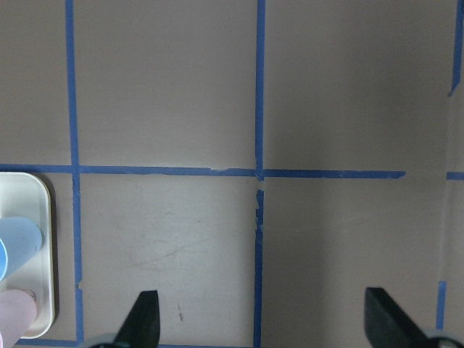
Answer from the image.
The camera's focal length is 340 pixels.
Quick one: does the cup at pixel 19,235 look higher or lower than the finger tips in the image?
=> In the image, the cup at pixel 19,235 appears higher than the finger tips.
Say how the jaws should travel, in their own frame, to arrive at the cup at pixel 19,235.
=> Shift 27.0 centimetres left, 4.1 centimetres down and 23.5 centimetres forward.
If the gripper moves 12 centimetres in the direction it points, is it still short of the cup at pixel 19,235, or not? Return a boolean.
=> true
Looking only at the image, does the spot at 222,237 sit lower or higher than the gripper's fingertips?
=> The spot at 222,237 is higher in the image.
